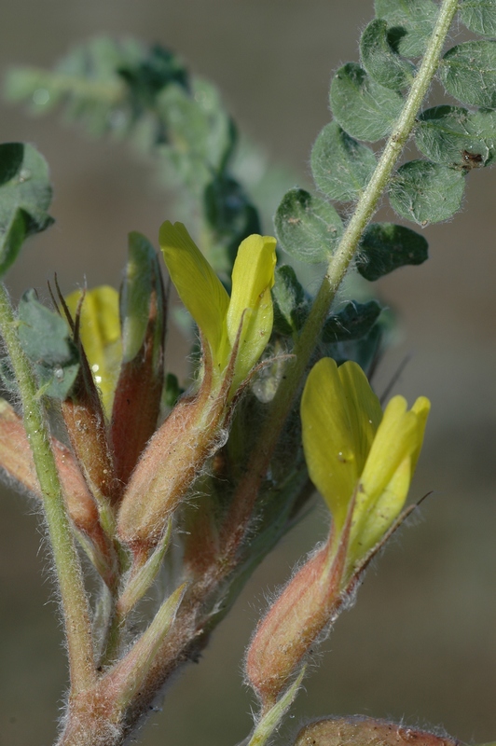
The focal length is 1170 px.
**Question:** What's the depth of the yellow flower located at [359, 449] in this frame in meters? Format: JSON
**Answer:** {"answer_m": 0.074}

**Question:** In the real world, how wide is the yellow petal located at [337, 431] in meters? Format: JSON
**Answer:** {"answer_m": 0.004}

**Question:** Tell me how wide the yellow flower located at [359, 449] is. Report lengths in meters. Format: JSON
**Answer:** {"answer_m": 0.007}

